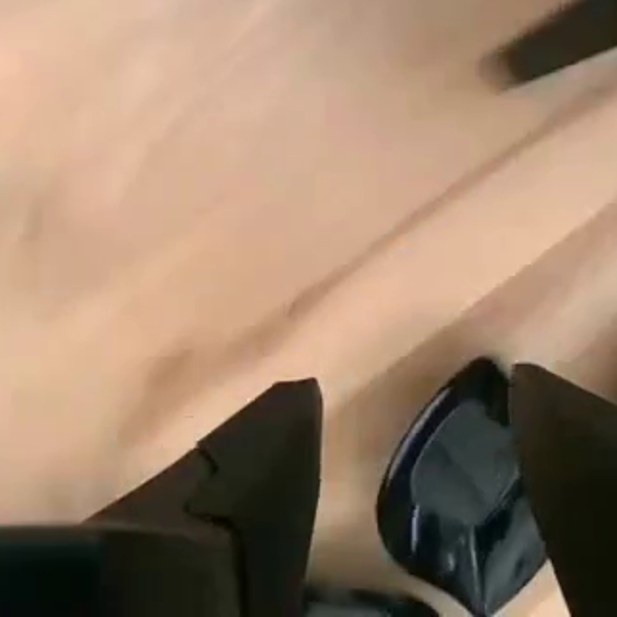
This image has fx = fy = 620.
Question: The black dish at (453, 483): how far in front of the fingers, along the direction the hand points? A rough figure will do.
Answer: Still 4 inches.

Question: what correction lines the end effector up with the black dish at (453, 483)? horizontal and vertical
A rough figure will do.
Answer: Approximately 1 inch to the right and 4 inches down.

